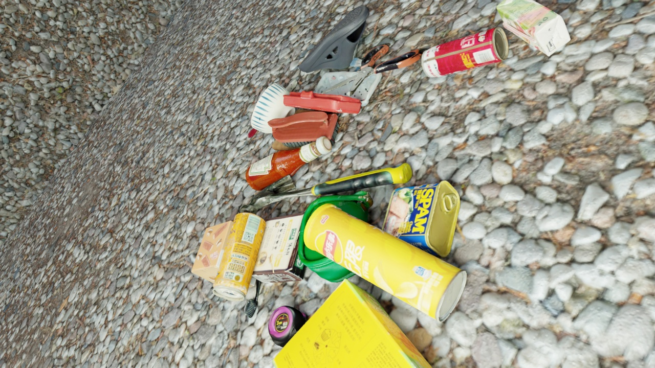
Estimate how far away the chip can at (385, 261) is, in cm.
61.4
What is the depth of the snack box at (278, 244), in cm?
81.8
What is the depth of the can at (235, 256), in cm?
81.1
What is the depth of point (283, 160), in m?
0.917
